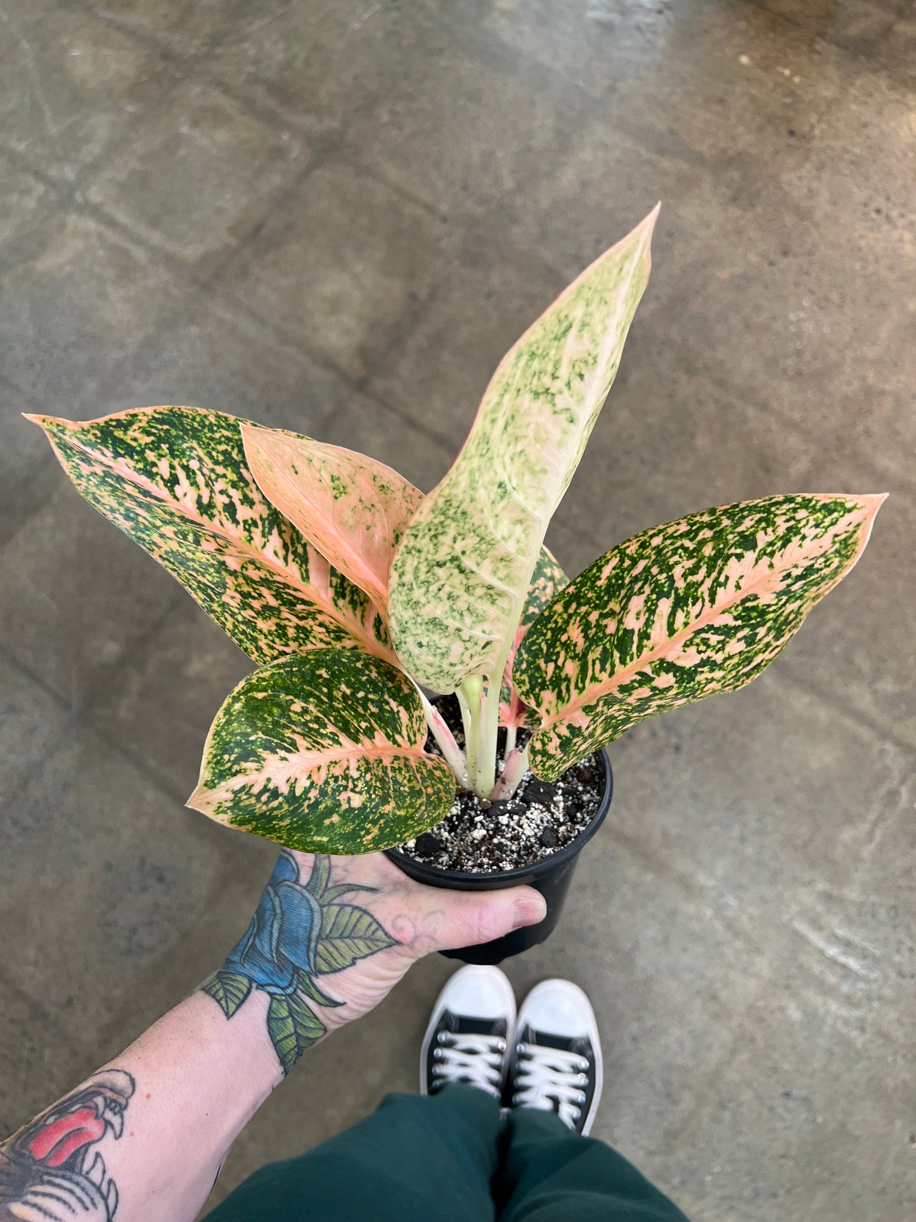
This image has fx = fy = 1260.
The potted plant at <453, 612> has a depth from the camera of 46.9 cm.
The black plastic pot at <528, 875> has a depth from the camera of 63.0 cm.
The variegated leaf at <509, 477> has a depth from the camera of 42.2 cm.
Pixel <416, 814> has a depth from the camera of 53.3 cm.
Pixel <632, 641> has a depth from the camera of 48.9 cm.
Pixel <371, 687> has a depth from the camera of 53.5 cm.
